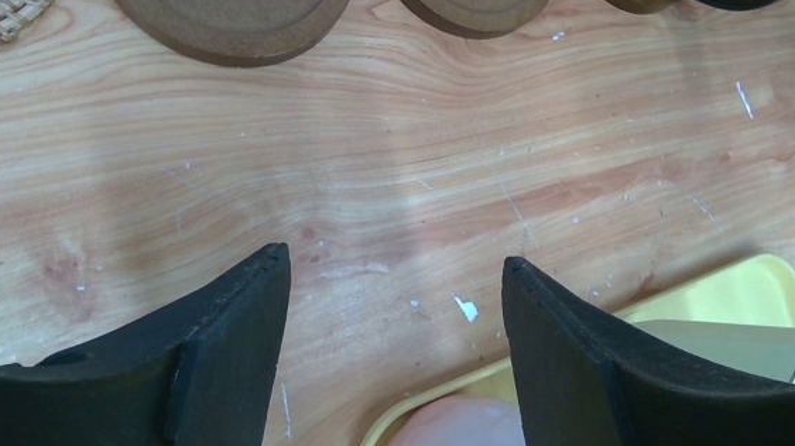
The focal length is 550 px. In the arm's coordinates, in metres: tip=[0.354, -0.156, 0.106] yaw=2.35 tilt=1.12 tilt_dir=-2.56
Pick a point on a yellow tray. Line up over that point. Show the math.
Yellow tray: at (757, 291)
Where the gripper would land: (310, 276)
Gap right in the picture ≈ 0.284 m
Gap up in the picture ≈ 0.004 m
Picture right, in the arm's axes = (cos(yaw), sin(yaw)) = (cos(2.35), sin(2.35)) = (-0.703, 0.711)
Picture up, in the arm's axes = (-sin(yaw), cos(yaw)) = (-0.711, -0.703)
Move = gap right × picture right + gap up × picture up = 0.284 × (-0.703, 0.711) + 0.004 × (-0.711, -0.703) = (-0.202, 0.199) m
Target = tip + move = (0.354, -0.156) + (-0.202, 0.199) = (0.152, 0.043) m
Distance to move = √((-0.202)² + 0.199²) = 0.284 m
Lined up already (within 0.02 m)? 0.284 ≥ 0.02, so no
